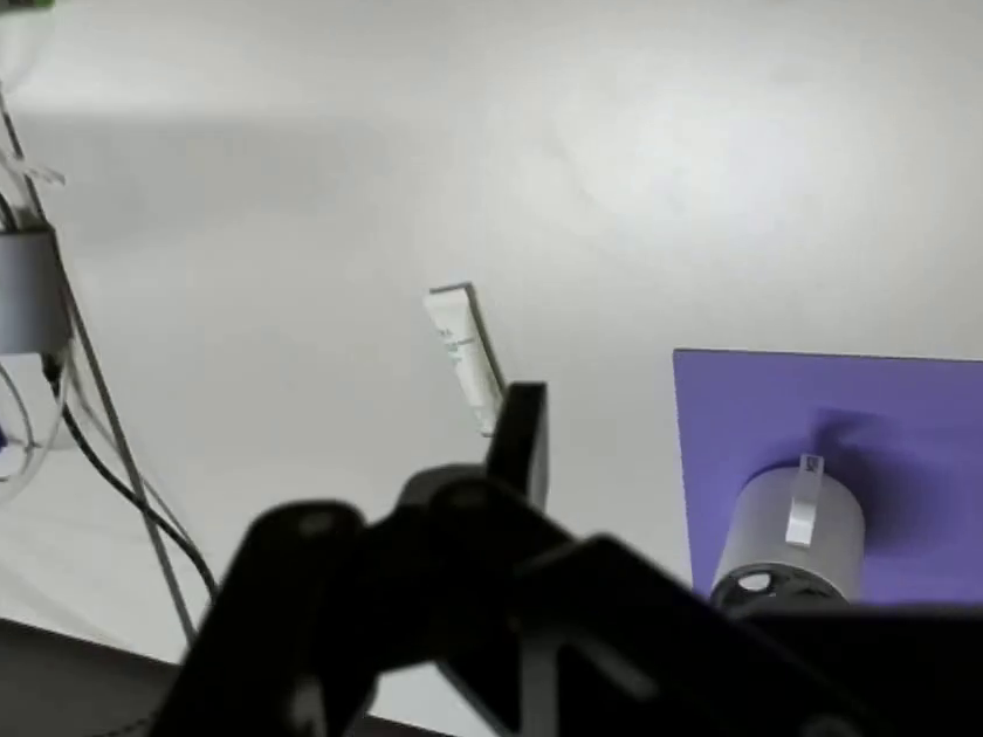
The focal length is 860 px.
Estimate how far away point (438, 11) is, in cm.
48.6
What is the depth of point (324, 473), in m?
0.691
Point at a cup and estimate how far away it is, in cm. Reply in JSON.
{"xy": [786, 527], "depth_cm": 49.9}
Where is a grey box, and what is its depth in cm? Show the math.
Pixel: (21, 291)
Endpoints: (14, 231), (30, 352)
Apparent size = sqrt((30 - 14)**2 + (352 - 231)**2) = 122 px
Real size ~ 9.2 cm
Depth = focal length * real size / apparent size = 860 * 9.2 / 122 = 64.9 cm
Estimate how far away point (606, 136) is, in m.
0.493
